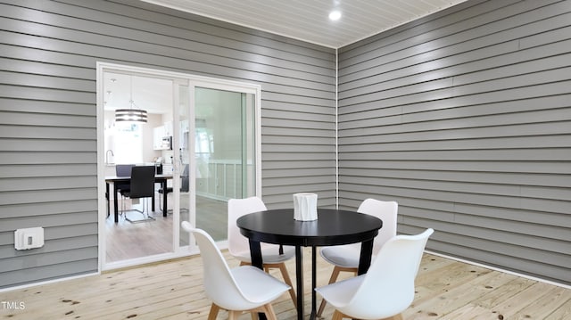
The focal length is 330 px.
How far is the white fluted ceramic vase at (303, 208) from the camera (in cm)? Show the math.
Edges: (305, 192), (305, 221)
Actual span ≈ 18.0 cm
Span in pixels = 221 - 192 = 29 px
Depth = focal length × actual span / span in pixels = 330 × 18.0 / 29 = 204.8 cm
